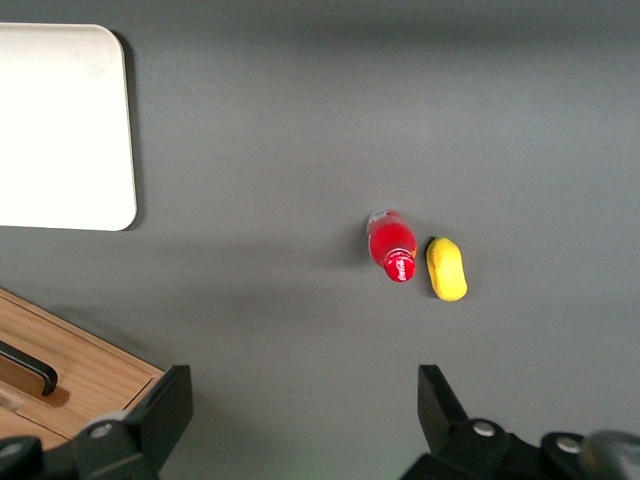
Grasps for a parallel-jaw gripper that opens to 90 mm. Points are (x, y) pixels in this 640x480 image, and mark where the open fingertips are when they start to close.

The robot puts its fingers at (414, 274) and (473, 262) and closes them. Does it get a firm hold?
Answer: Yes

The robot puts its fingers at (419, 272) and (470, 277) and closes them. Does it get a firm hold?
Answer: Yes

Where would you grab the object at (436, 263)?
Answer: [[420, 271], [466, 263]]

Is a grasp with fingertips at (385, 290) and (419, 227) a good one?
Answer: Yes

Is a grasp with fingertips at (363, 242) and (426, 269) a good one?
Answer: Yes

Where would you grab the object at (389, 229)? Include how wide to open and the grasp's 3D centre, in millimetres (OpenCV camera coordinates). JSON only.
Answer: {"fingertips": [[366, 244], [425, 261]], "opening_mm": 63, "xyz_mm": [72, 12, 389]}

